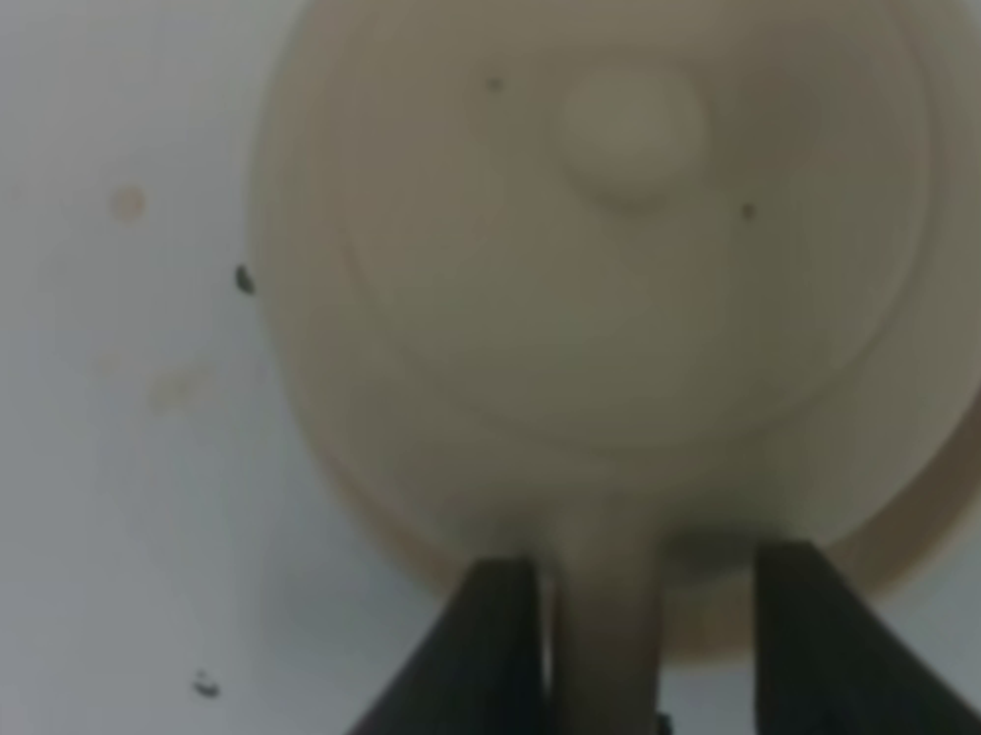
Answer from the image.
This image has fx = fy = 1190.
quick one: in the image, would the loop handle go down or up to get to the brown teapot?
up

State which way the brown teapot must move sideways for it to be horizontally centred in the photo.
left

If the gripper moves 5 centimeters forward, will its fingertips overshoot the brown teapot?
yes

